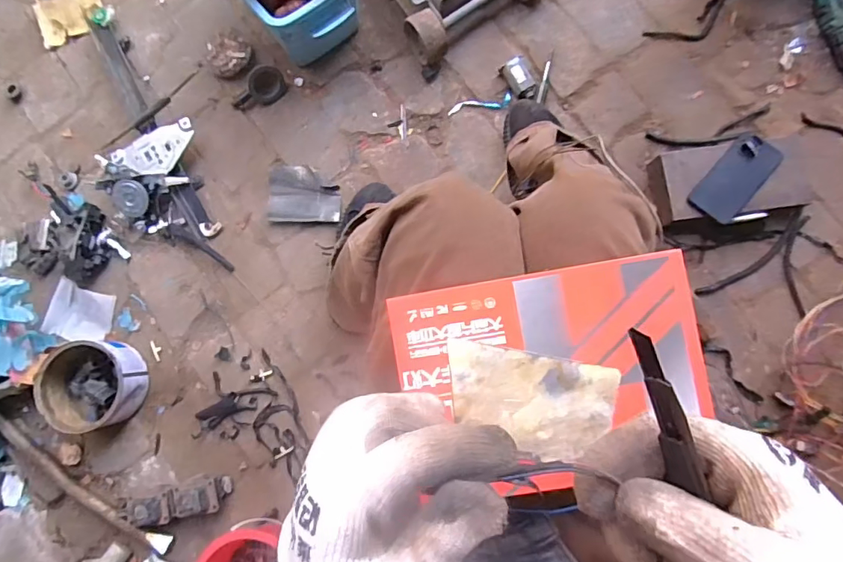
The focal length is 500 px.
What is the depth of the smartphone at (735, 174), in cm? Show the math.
Opposite edges: (764, 140), (705, 215)
Physical span across the view ≈ 15.4 cm
Span in pixels = √((764 - 705)² + (215 - 140)²) = 95 px
Distance from the camera = focal length · physical span / span in pixels = 500 · 15.4 / 95 = 81.1 cm
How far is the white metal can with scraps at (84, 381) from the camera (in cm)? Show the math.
Opposite edges: (32, 386), (149, 386)
Physical span across the view ≈ 20.5 cm
Span in pixels = 149 - 32 = 117 px
Distance from the camera = focal length · physical span / span in pixels = 500 · 20.5 / 117 = 87.6 cm
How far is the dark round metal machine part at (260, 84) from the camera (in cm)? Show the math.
Opposite edges: (233, 107), (281, 71)
Physical span across the view ≈ 11.2 cm
Span in pixels = √((281 - 233)² + (107 - 71)²) = 60 px
Distance from the camera = focal length · physical span / span in pixels = 500 · 11.2 / 60 = 93.3 cm
